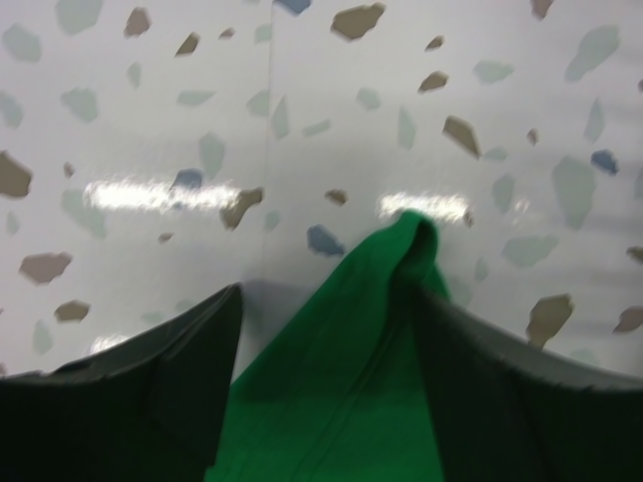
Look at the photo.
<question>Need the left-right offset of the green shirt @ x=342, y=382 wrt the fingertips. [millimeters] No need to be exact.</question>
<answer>6 millimeters right</answer>
